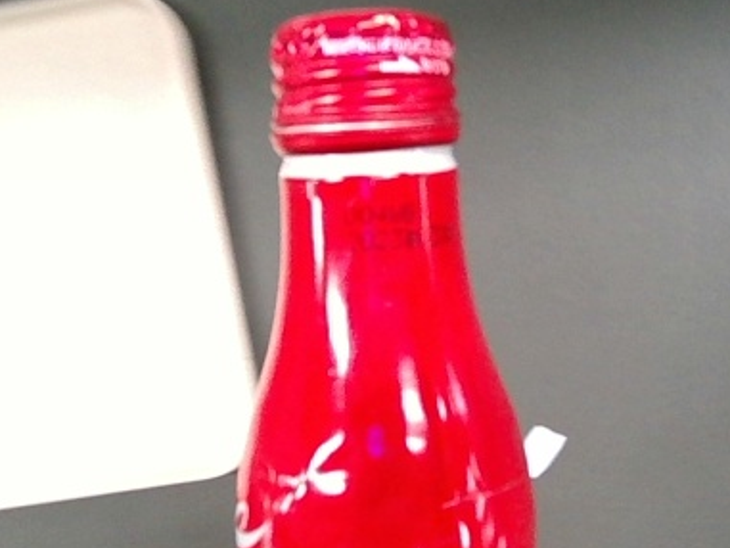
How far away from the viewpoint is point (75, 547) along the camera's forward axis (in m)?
0.445

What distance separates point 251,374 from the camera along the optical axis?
428mm

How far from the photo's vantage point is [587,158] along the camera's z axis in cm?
39.9

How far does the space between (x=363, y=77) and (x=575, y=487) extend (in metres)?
0.356

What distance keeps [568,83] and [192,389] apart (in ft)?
0.887

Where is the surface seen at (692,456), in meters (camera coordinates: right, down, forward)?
(0.186, 0.104, 0.397)

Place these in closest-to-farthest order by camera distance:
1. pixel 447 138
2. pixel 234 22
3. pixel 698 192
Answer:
pixel 447 138 < pixel 698 192 < pixel 234 22

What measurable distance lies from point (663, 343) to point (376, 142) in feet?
1.117

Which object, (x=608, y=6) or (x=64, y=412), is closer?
(x=608, y=6)

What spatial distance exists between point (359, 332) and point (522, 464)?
3.6 cm

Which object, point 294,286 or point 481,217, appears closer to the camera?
point 294,286

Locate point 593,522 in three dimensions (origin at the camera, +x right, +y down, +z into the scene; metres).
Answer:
(0.131, 0.142, 0.403)

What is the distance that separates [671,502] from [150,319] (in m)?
0.317

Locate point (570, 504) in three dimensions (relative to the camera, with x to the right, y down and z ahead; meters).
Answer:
(0.117, 0.132, 0.404)

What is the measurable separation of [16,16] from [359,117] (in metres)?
0.407

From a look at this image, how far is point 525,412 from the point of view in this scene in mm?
407

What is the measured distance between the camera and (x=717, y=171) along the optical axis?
0.390m

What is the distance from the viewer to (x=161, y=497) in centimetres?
43.7

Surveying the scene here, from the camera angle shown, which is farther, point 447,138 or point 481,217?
point 481,217

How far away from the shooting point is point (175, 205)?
43.2 centimetres

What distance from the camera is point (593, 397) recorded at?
15.83 inches

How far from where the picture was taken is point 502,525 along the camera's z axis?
0.359ft

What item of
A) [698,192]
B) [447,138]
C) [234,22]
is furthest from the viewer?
[234,22]
